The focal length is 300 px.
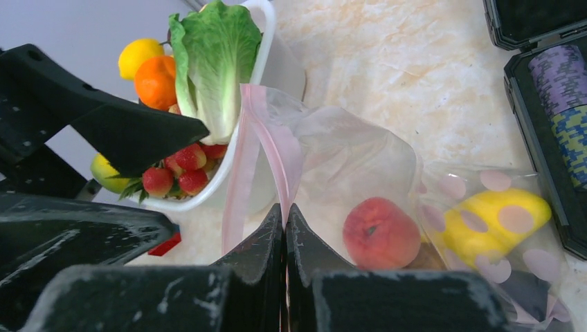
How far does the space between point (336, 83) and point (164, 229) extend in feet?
1.441

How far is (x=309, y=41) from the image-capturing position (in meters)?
0.585

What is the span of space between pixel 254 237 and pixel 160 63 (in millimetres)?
412

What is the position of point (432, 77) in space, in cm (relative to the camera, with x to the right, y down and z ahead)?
(19.5, -12.6, 41.6)

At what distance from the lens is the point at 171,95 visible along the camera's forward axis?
16.91 inches

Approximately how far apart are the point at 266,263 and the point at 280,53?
42.8cm

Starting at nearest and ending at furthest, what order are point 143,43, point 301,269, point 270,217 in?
point 301,269, point 270,217, point 143,43

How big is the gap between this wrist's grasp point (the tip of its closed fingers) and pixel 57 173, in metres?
0.154

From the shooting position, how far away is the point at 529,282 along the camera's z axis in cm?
25.9

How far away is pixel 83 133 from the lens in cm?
19.6

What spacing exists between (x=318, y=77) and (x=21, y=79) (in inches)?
16.96

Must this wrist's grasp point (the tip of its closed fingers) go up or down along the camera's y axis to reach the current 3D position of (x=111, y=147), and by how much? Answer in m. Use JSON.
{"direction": "up", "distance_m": 0.035}

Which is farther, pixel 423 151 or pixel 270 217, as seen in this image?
pixel 423 151

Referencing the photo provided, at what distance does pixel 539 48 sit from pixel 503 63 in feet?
0.219

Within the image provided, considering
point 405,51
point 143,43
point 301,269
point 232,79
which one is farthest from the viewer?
point 143,43

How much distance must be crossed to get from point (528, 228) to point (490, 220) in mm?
29

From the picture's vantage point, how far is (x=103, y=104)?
0.187 meters

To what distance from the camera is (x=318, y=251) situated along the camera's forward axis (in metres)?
0.089

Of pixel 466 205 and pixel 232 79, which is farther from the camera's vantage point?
pixel 232 79

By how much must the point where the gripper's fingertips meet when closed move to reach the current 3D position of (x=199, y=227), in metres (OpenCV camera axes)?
(-0.179, 0.093, 0.427)

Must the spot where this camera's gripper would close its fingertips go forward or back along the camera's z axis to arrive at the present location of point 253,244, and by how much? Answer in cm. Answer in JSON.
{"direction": "back", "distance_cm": 5.6}

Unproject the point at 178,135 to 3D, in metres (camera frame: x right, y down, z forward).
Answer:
(-0.079, -0.023, 0.205)

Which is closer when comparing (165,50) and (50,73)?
(50,73)

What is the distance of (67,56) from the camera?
1.989 feet

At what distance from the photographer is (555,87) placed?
27.5 centimetres

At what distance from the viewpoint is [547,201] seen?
0.896 ft

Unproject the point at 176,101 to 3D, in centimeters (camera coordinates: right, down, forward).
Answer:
(-17.2, -9.8, 43.6)
